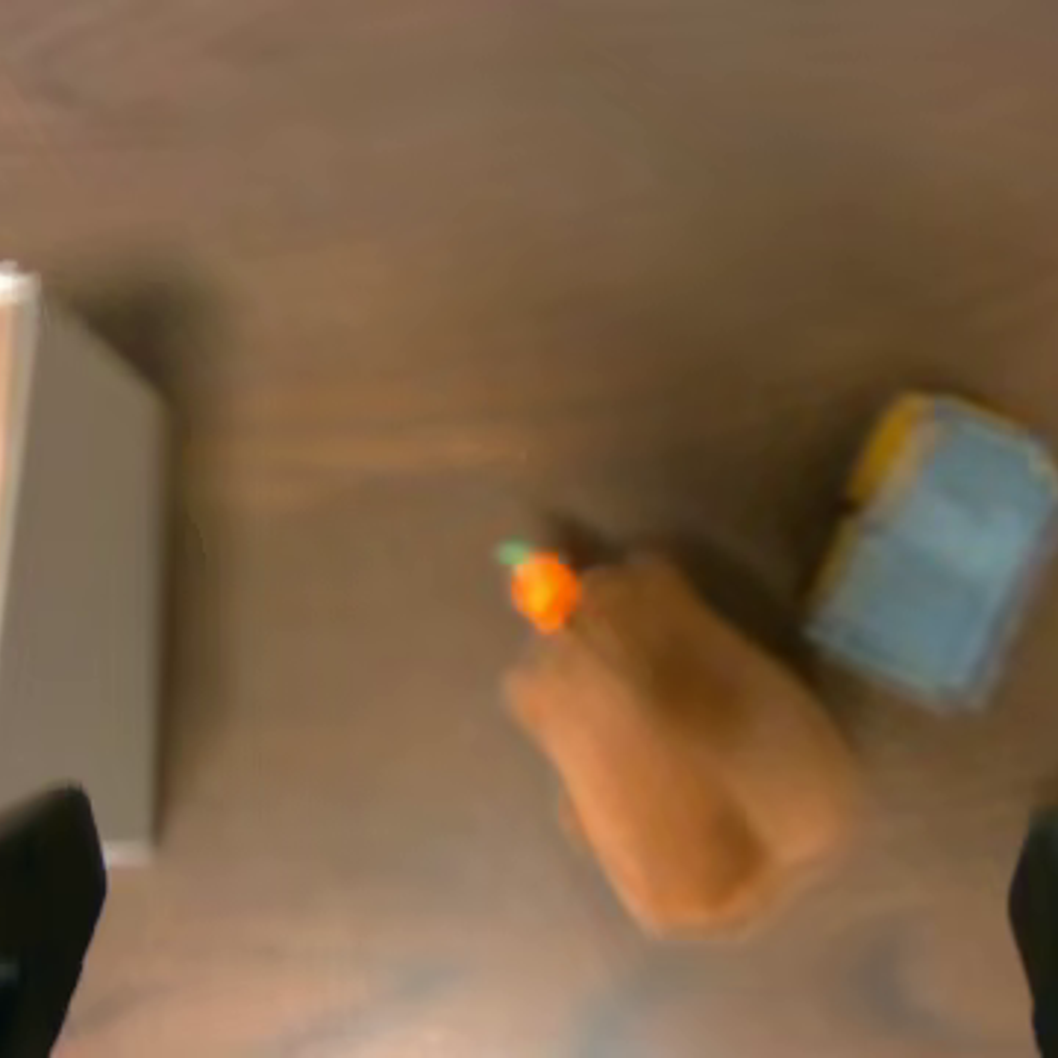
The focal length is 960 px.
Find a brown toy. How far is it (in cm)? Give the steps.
Location: (692, 733)
Edge pixels: (570, 621), (790, 886)
Size in the image = √((790 − 570)² + (886 − 621)²) = 344 px
Physical size ≈ 9.7 cm
Distance from the camera = focal length × physical size / size in the image = 960 × 9.7 / 344 = 27.1 cm
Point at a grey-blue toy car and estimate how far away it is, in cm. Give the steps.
Location: (947, 553)
Edge pixels: (875, 683), (997, 415)
Size in the image = √((997 − 875)² + (683 − 415)²) = 294 px
Physical size ≈ 9.2 cm
Distance from the camera = focal length × physical size / size in the image = 960 × 9.2 / 294 = 30.0 cm
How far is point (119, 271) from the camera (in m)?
0.43
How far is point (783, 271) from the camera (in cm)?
39.6
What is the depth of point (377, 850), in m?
0.34
